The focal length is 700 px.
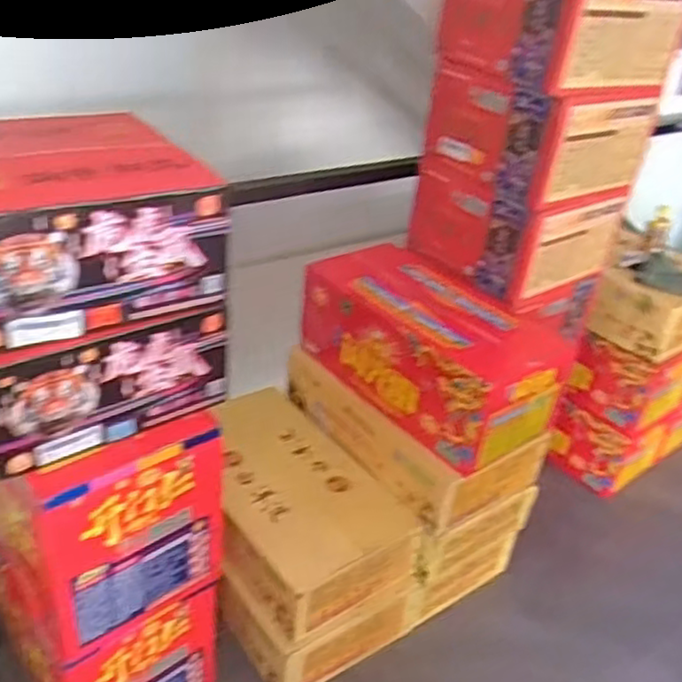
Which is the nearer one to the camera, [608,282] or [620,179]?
[620,179]

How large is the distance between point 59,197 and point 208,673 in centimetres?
105.0

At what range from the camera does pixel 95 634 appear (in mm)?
1168

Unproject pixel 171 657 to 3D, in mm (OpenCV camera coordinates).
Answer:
(-331, 619, 1373)

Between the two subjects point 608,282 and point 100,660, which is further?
point 608,282

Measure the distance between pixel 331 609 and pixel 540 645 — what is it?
0.502 metres

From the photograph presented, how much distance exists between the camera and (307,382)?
1803mm

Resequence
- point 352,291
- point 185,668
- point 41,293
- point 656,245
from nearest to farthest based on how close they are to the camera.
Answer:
point 41,293 → point 185,668 → point 352,291 → point 656,245

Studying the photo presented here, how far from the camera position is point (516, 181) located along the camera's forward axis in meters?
1.511

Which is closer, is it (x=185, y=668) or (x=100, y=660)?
(x=100, y=660)

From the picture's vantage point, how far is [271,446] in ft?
5.638

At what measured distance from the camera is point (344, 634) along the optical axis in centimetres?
153.3

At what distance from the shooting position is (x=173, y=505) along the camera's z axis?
1152mm

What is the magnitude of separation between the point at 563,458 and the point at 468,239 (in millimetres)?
899

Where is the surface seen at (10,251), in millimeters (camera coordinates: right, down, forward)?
(-400, -109, 850)

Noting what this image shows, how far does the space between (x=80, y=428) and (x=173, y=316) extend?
0.689 feet

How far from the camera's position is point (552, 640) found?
1.624 m

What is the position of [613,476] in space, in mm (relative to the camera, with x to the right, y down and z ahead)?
(818, 408, 2110)

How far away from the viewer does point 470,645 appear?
161.6cm

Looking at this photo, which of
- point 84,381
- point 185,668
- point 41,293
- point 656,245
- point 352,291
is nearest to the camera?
point 41,293

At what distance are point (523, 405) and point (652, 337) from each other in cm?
64.3

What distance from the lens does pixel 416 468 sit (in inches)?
60.35

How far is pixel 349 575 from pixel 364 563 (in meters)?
0.040
